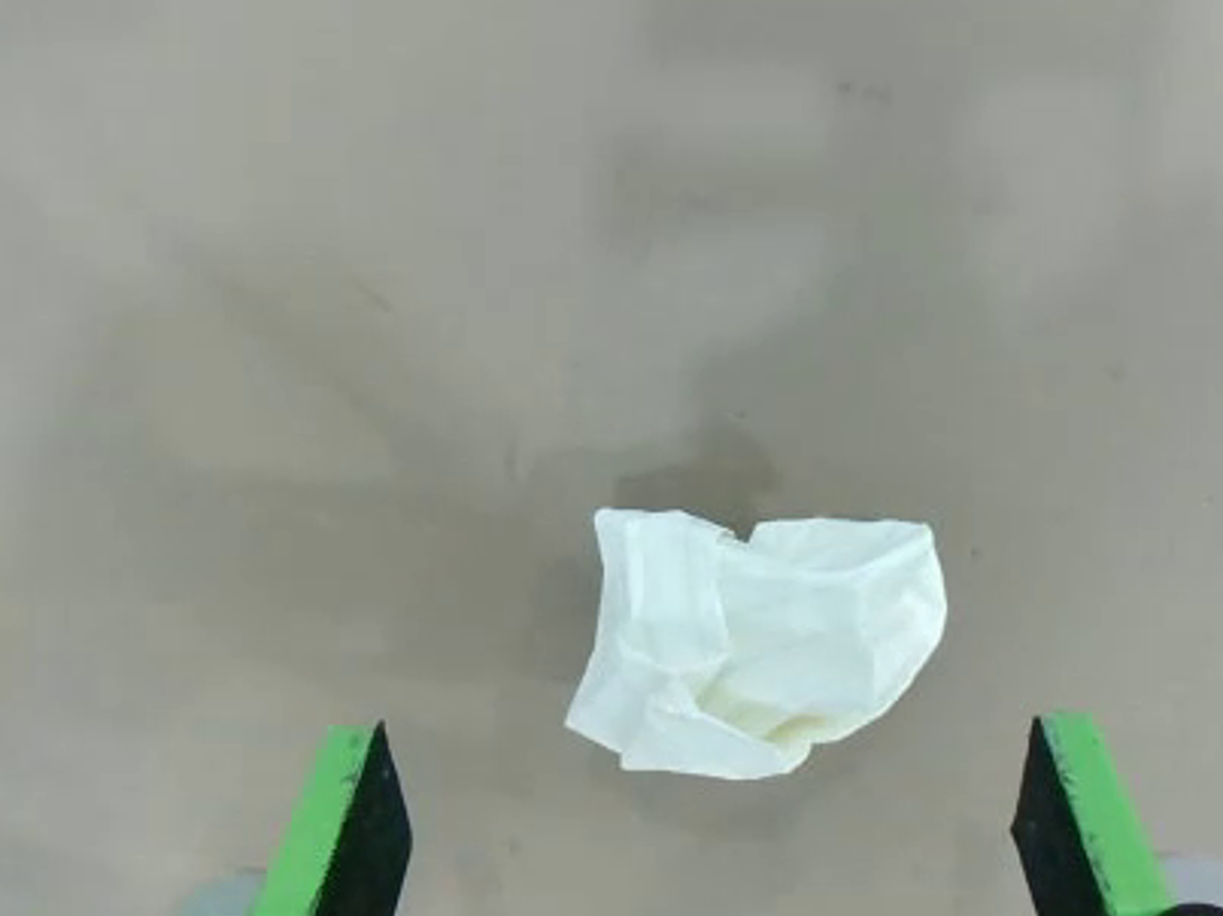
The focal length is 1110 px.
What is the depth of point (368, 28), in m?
0.164
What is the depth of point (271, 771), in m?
0.198
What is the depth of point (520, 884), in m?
0.199
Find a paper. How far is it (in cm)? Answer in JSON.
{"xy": [745, 653], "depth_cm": 15.2}
